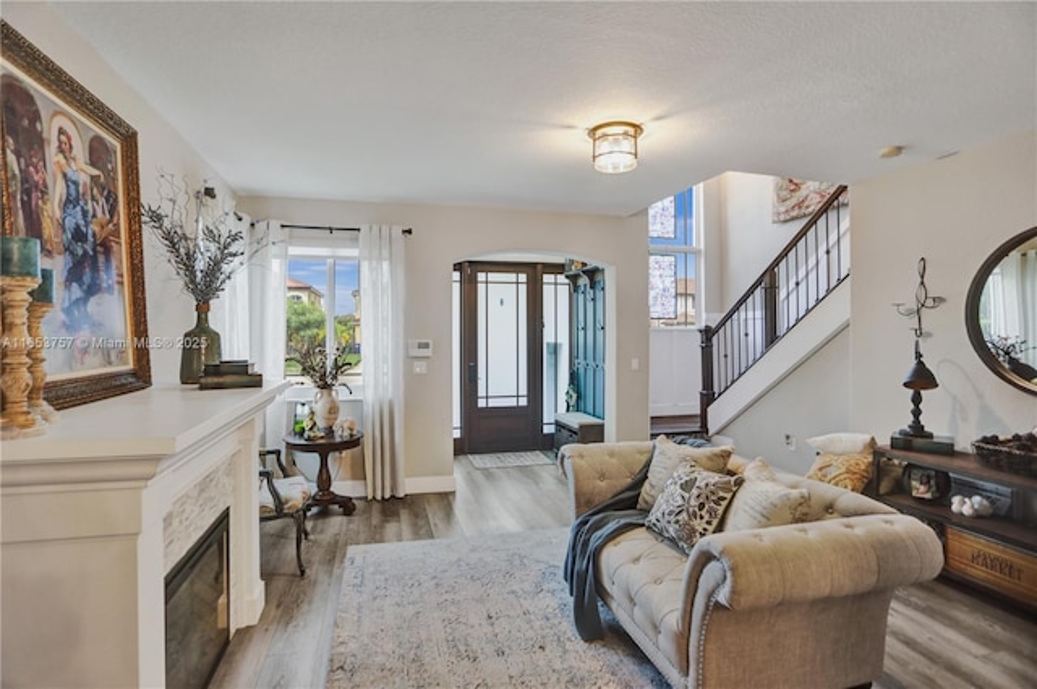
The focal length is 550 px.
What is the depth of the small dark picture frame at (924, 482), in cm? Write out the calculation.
Opposite edges: (903, 482), (951, 482)
True span ≈ 28.4 cm
Span in pixels = 951 - 903 = 48 px
Distance from the camera = focal length · true span / span in pixels = 550 · 28.4 / 48 = 325.4 cm
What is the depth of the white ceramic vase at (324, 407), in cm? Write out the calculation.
Opposite edges: (323, 388), (329, 430)
True span ≈ 33.5 cm
Span in pixels = √((329 - 323)² + (430 - 388)²) = 42 px
Distance from the camera = focal length · true span / span in pixels = 550 · 33.5 / 42 = 438.7 cm
